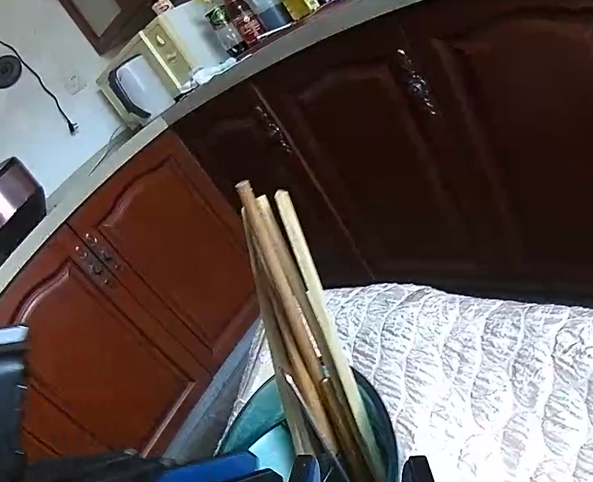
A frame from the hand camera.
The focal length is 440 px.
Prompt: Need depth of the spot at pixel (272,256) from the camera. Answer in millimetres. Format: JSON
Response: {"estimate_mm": 194}

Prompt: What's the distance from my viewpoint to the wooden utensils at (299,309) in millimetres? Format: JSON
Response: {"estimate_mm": 195}

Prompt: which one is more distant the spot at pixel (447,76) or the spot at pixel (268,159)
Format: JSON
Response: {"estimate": "spot at pixel (268,159)"}

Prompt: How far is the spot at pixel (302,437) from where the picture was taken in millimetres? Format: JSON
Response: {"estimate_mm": 225}

